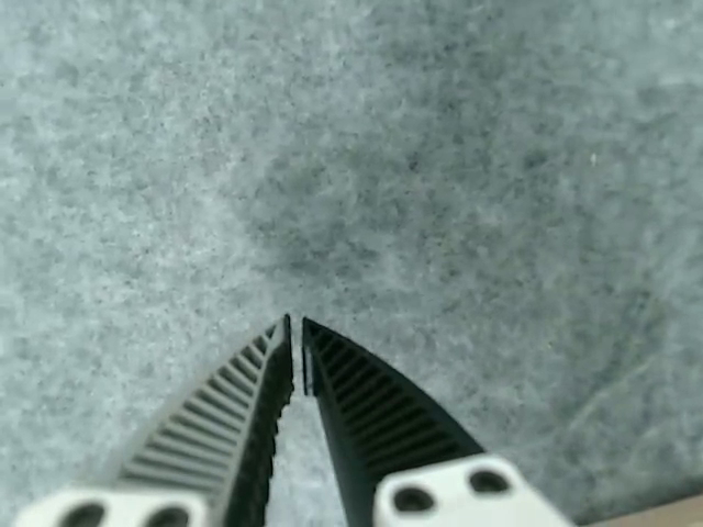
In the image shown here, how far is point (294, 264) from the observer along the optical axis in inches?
5.19

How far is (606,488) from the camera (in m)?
0.140

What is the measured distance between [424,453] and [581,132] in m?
0.086

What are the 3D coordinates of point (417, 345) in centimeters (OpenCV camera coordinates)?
(1.8, 2.0, 13.4)

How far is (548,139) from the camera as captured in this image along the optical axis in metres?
0.121

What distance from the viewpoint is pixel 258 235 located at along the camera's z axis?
5.15 inches

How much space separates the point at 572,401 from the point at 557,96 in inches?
3.13

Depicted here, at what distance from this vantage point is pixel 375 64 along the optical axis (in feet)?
0.394

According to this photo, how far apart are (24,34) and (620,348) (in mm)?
173

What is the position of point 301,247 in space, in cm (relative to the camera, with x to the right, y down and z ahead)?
(-1.4, -0.7, 13.1)

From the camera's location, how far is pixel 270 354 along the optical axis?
0.360 feet

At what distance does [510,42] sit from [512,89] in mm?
11

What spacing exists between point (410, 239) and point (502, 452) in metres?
0.066

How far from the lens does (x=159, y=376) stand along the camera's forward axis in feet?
0.462

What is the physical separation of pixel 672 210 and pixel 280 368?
0.103m

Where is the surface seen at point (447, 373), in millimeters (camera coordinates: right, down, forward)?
(26, 28, 135)

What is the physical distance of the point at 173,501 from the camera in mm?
70

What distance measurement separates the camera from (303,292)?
0.133 metres
